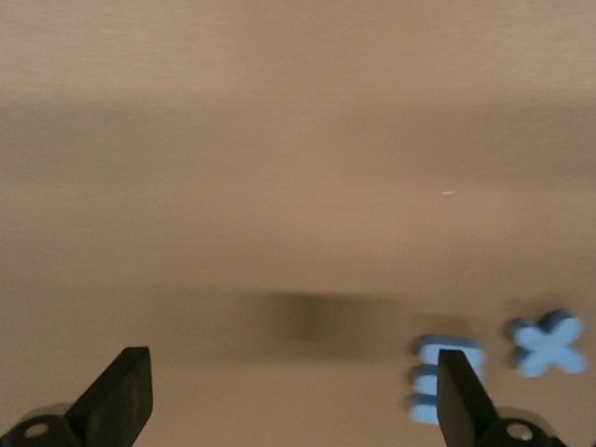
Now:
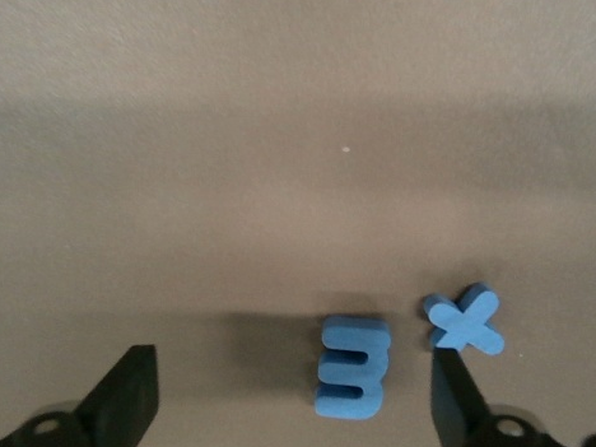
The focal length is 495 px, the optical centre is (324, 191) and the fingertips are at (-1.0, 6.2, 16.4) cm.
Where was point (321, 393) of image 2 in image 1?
[419, 401]
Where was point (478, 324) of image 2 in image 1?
[561, 346]
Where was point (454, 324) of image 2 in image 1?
[539, 345]
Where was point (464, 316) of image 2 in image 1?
[548, 339]
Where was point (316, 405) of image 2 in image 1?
[413, 411]
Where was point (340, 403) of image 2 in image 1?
[433, 410]
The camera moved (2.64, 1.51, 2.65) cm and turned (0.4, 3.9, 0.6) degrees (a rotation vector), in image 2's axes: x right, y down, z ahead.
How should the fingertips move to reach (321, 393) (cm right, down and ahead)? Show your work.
In image 1: (419, 401)
Lens distortion: small
Without the rotation = (419, 401) rotated by (-0.4, -3.9, -0.6) degrees = (387, 402)
Parallax in x = 387 - 321 = 66 px
Pixels from centre = 387 - 324 = 63 px
Depth = (focal length · move right - pixels from centre · move ahead) / parallax = (495 · 2.64 - 63 · 2.65) / 66 = (1306.8 - 166.95) / 66 = 1139.85 / 66 = 17.3 cm
Right of the camera = (x - centre x) · depth / focal length = (321 - 324) · 17.3 / 495 = -0.1 cm
Down from the camera = (y - centre y) · depth / focal length = (393 - 191) · 17.3 / 495 = 7.1 cm
Offset = (right, down, depth) - fingertips = (-0.1, 7.1, 17.3) - (-1.0, 6.2, 16.4) = (0.9, 0.9, 0.9) cm
If I closed now, would that point be between the fingertips? maybe
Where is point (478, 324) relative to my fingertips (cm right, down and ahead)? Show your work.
In image 1: (561, 346)
Lens distortion: small
Without the rotation = (561, 346) rotated by (-0.4, -3.9, -0.6) degrees = (523, 343)
Parallax in x = 523 - 478 = 45 px
Pixels from centre = 523 - 324 = 199 px
Depth = (focal length · move right - pixels from centre · move ahead) / parallax = (495 · 2.64 - 199 · 2.65) / 45 = (1306.8 - 527.35) / 45 = 779.45 / 45 = 17.3 cm
Right of the camera = (x - centre x) · depth / focal length = (478 - 324) · 17.3 / 495 = 5.4 cm
Down from the camera = (y - centre y) · depth / focal length = (324 - 191) · 17.3 / 495 = 4.6 cm
Offset = (right, down, depth) - fingertips = (5.4, 4.6, 17.3) - (-1.0, 6.2, 16.4) = (6.4, -1.6, 0.9) cm
If I closed now, would that point be between the fingertips? no
